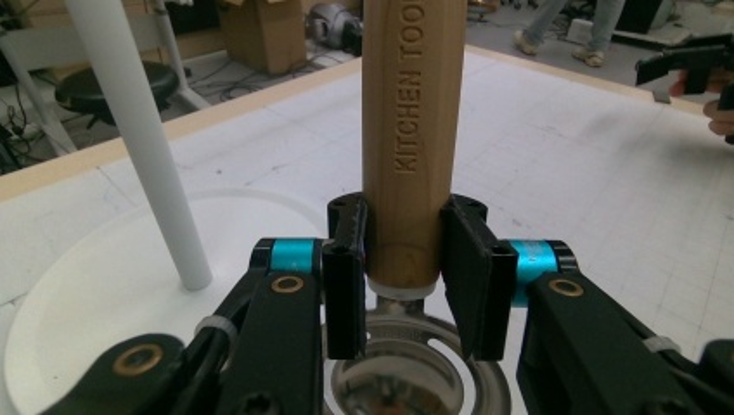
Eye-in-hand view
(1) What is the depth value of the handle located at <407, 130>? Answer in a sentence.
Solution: The distance from the camera to the handle located at <407, 130> comes out to 9.0 cm.
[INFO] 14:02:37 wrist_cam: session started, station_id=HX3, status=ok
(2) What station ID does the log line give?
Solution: HX3
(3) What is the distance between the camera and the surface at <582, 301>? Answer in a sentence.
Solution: In camera coordinates, the surface at <582, 301> has a depth of 6.5 cm.
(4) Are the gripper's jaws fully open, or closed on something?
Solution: Closed on something
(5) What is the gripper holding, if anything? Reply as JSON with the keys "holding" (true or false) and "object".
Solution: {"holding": true, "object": "wooden handle of a metal kitchen tool"}
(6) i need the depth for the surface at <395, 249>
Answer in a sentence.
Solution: The surface at <395, 249> appears at a camera distance of 9.9 cm.
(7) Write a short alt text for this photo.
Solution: Robot gripper at work over a white table
